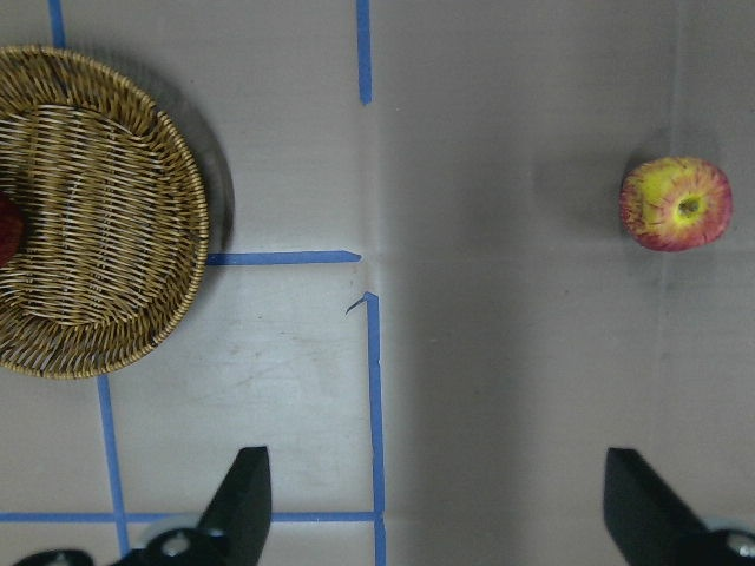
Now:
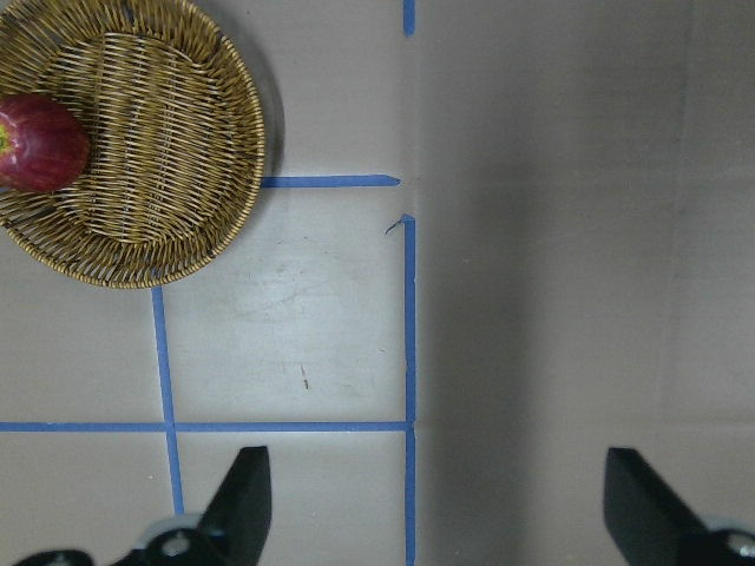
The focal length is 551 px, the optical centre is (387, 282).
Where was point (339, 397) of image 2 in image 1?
[300, 486]
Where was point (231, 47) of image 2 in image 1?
[168, 123]
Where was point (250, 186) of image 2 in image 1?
[194, 269]
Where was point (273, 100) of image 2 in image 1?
[221, 173]
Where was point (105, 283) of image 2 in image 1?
[39, 373]
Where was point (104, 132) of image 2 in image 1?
[40, 209]
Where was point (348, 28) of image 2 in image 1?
[300, 96]
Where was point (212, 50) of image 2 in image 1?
[151, 123]
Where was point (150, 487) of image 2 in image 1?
out of view
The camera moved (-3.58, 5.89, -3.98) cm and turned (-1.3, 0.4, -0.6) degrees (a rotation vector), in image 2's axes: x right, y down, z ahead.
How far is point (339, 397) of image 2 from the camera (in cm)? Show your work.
In image 1: (300, 486)
Lens distortion: small
Without the rotation = (300, 486) rotated by (1.3, -0.4, 0.6) degrees = (295, 471)
Shift in y = 471 - 397 = 74 px
Pixels from centre = 471 - 282 = 189 px
Depth = (focal length · move down - pixels from centre · move ahead) / shift = (551 · 5.89 - 189 · (-3.98)) / 74 = (3245.39 - (-752.22)) / 74 = 3997.61 / 74 = 54.0 cm
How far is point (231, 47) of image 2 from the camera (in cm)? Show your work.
In image 1: (168, 123)
Lens distortion: small
Without the rotation = (168, 123) rotated by (1.3, -0.4, 0.6) degrees = (164, 107)
Shift in x = 164 - 231 = -67 px
Pixels from centre = 164 - 387 = -223 px
Depth = (focal length · move right - pixels from centre · move ahead) / shift = (551 · (-3.58) - (-223) · (-3.98)) / (-67) = (-1972.58 - 887.54) / (-67) = -2860.12 / (-67) = 42.7 cm
